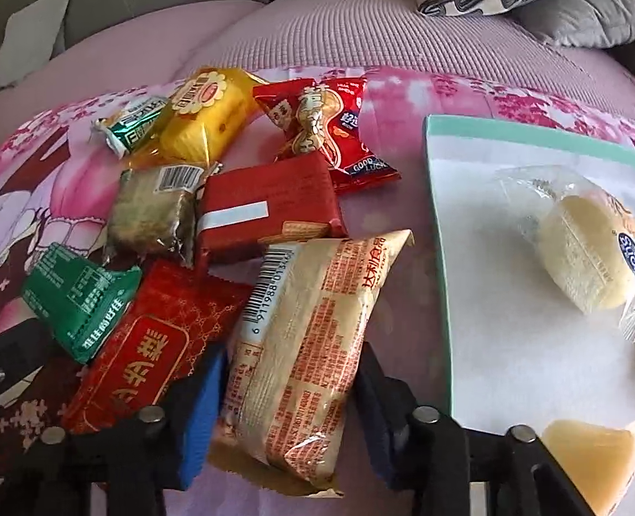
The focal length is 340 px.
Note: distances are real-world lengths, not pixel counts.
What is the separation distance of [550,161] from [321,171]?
15.5 cm

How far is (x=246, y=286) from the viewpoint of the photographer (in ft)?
0.51

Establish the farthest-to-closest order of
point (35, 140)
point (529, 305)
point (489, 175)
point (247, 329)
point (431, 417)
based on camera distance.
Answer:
point (35, 140) > point (489, 175) > point (529, 305) > point (247, 329) > point (431, 417)

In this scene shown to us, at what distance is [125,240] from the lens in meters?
0.16

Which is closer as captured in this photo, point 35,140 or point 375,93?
point 375,93

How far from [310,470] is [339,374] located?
31 mm

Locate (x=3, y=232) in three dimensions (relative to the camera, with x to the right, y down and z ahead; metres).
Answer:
(-0.256, -0.023, 0.189)

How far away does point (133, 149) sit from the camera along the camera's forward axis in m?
0.22

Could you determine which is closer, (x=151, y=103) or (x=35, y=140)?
(x=151, y=103)

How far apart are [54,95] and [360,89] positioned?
615mm

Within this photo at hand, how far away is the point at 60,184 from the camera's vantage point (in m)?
0.21

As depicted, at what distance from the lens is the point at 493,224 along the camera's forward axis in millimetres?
161

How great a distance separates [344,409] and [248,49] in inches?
16.04

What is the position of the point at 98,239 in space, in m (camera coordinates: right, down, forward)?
(-0.139, -0.012, 0.184)

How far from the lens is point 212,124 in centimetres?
19.0

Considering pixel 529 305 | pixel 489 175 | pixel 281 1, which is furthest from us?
pixel 281 1

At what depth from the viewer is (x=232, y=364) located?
0.11 meters

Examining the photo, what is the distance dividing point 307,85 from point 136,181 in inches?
4.57

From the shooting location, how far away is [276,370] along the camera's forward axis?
0.10 metres

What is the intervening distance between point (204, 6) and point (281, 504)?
3.035 ft

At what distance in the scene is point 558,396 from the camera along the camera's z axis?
0.11 metres

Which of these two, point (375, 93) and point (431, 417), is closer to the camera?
point (431, 417)

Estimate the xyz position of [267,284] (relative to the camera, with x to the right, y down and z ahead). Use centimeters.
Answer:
(-1.7, 0.9, 11.5)
